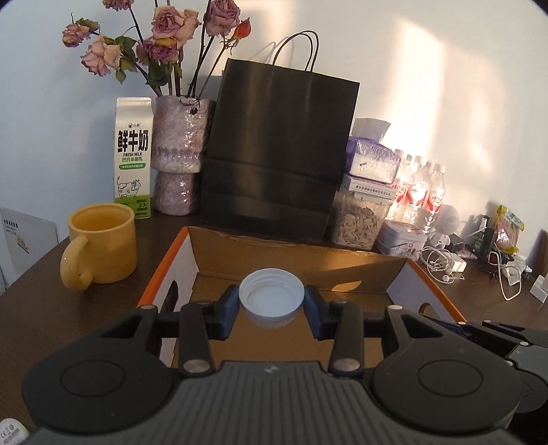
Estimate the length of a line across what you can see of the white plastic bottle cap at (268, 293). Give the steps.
Actual size ≈ 3.4 cm
Edges: (238, 293), (304, 293)
Size in the image = 304 − 238 = 66 px
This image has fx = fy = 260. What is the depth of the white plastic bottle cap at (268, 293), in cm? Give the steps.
Depth = focal length × actual size ÷ size in the image = 260 × 3.4 ÷ 66 = 13.4 cm
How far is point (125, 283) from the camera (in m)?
0.289
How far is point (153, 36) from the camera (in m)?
0.280
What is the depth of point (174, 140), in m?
0.429
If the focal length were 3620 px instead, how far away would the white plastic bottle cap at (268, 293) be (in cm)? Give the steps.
Depth = focal length × actual size ÷ size in the image = 3620 × 3.4 ÷ 66 = 186.5 cm
